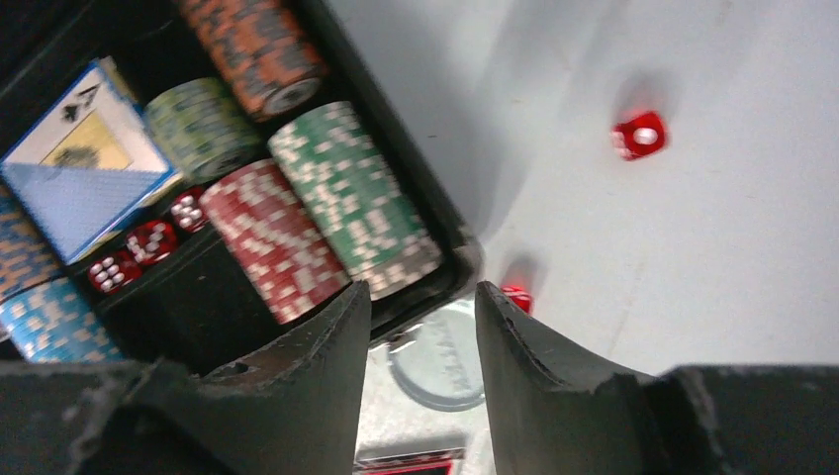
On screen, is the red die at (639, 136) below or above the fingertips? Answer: Above
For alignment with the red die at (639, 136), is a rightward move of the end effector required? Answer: Yes
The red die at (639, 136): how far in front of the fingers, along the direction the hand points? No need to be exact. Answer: About 0.07 m
